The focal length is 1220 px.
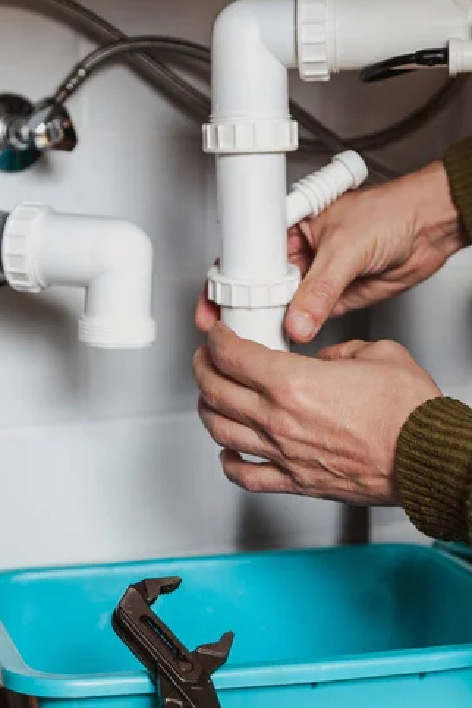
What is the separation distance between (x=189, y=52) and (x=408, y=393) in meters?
0.34

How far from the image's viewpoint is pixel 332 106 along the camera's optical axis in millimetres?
1001

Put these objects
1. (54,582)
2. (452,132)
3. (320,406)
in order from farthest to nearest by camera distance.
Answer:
(452,132) > (54,582) > (320,406)

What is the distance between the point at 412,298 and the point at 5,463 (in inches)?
14.9

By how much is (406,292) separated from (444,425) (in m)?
0.41

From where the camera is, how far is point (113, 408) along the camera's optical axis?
0.98m

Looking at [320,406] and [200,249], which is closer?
[320,406]

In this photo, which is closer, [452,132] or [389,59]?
[389,59]

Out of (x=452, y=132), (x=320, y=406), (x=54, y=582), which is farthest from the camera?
(x=452, y=132)

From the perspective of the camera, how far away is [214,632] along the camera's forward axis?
891mm

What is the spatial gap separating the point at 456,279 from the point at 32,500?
0.41 m

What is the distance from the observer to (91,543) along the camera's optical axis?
0.99 metres

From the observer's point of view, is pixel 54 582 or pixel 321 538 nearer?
pixel 54 582

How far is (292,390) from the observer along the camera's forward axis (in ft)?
2.33

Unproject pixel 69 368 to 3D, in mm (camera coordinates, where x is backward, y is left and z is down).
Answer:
(-958, 130, 11)

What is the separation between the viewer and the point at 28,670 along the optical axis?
673 mm

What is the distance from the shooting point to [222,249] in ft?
2.51

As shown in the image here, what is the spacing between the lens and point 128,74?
937mm

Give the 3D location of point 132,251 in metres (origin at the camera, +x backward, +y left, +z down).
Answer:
(-0.76, 0.06, -0.06)

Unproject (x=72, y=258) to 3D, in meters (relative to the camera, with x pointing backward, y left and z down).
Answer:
(-0.77, 0.10, -0.06)

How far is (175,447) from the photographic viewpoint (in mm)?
1001

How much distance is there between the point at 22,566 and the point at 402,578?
0.97ft

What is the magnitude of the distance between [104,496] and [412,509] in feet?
1.19
